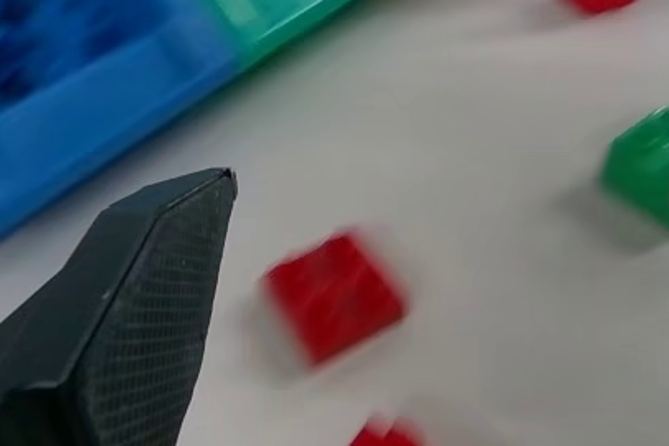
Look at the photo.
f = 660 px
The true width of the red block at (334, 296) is 3.0 centimeters.
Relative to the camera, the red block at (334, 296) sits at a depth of 18.4 centimeters.
